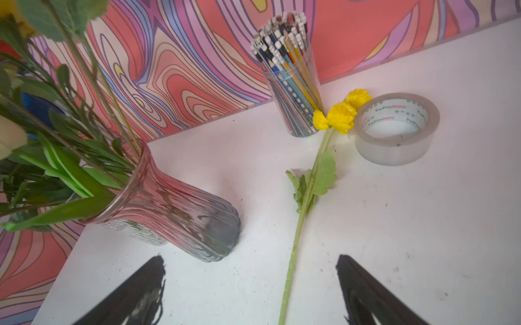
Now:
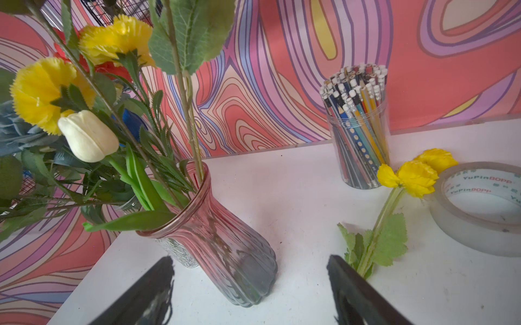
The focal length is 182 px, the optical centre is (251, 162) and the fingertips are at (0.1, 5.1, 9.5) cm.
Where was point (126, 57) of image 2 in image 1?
[1, 27]
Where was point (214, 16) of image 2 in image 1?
out of view
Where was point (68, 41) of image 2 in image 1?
out of view
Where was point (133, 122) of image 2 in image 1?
[40, 106]
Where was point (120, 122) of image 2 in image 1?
[20, 109]
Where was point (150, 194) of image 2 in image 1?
[85, 182]
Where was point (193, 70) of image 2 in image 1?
[82, 32]
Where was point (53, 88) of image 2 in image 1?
out of view
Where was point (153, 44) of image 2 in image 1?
[24, 4]
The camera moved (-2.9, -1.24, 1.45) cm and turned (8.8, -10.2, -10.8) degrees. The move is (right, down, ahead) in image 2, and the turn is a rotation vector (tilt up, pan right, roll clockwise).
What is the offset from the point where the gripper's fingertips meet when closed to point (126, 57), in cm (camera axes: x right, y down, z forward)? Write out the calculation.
In image 1: (1, 27)
Lens distortion: small, but non-square pixels can throw off triangulation
Depth ≈ 18.3 cm
Right of the camera ≈ -12.6 cm
Down from the camera ≈ -9.8 cm
Offset = (right, down, depth) - fingertips = (-12.6, -9.8, 18.3) - (0.1, 5.1, 9.5) = (-12.7, -14.9, 8.8) cm
Between the fingers? no
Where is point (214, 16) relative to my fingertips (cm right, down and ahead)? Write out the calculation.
In image 1: out of view, so can't triangulate
Depth ≈ 11.8 cm
Right of the camera ≈ -2.4 cm
Down from the camera ≈ -8.8 cm
Offset = (right, down, depth) - fingertips = (-2.4, -8.8, 11.8) - (0.1, 5.1, 9.5) = (-2.5, -13.9, 2.3) cm
Between the fingers? no
